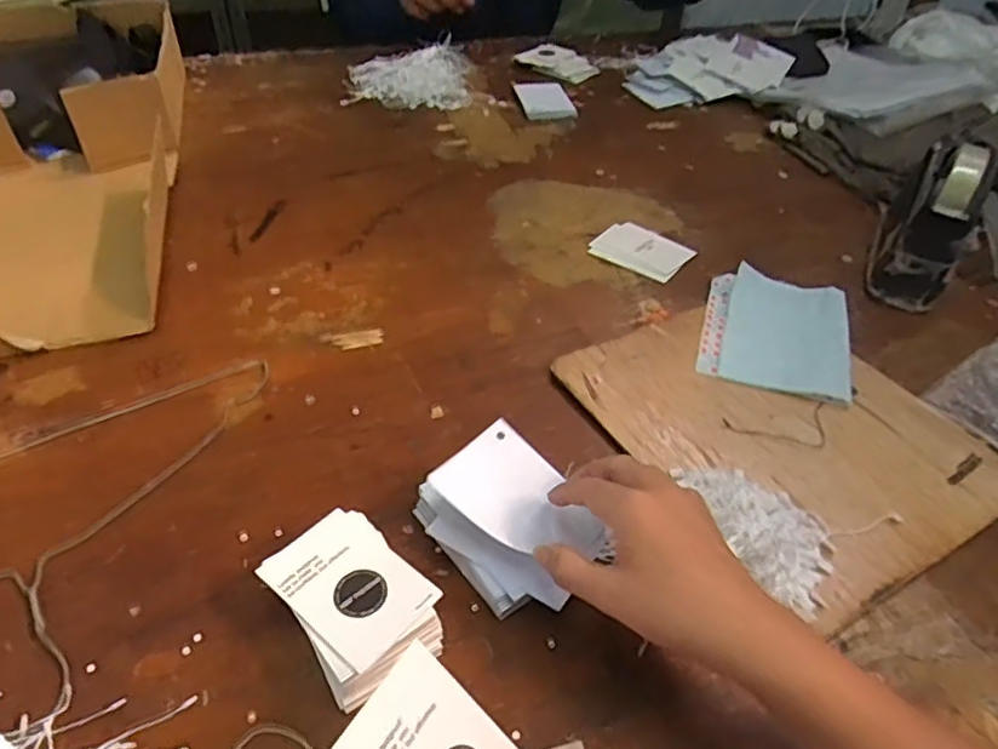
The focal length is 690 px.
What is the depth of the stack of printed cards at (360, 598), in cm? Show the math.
Edges: (340, 508), (436, 655)
Physical size ≈ 10.2 cm
Size in the image = √((436 - 340)² + (655 - 508)²) = 176 px
Depth = focal length × physical size / size in the image = 690 × 10.2 / 176 = 40.0 cm
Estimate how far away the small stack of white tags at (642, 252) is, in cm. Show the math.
Edges: (588, 249), (696, 254)
Physical size ≈ 11.2 cm
Size in the image = √((696 - 588)² + (254 - 249)²) = 108 px
Depth = focal length × physical size / size in the image = 690 × 11.2 / 108 = 71.6 cm
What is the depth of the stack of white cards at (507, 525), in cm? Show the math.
Edges: (446, 460), (567, 602)
Physical size ≈ 11.8 cm
Size in the image = √((567 - 446)² + (602 - 460)²) = 187 px
Depth = focal length × physical size / size in the image = 690 × 11.8 / 187 = 43.5 cm
